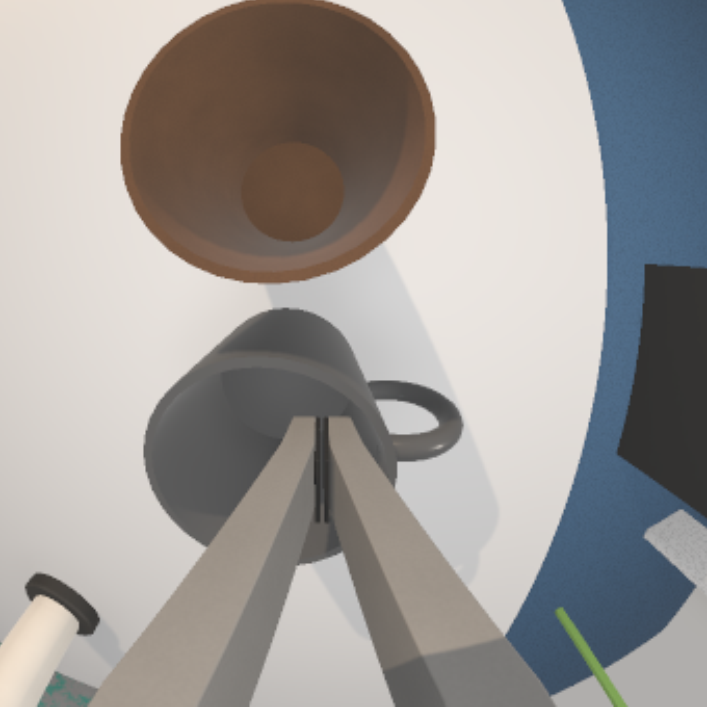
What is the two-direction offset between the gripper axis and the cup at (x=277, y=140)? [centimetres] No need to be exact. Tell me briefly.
About 2 cm left and 12 cm up.

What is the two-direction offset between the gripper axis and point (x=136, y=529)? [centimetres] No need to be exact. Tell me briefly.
About 14 cm left and 14 cm down.

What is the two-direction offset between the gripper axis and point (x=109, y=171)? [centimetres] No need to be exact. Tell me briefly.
About 13 cm left and 11 cm up.

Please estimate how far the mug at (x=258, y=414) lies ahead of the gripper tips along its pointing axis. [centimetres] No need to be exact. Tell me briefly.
The mug at (x=258, y=414): 9 cm.

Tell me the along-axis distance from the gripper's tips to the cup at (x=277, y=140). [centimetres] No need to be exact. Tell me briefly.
Close to 9 cm.

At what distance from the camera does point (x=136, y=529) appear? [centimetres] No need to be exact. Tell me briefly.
Close to 21 cm.

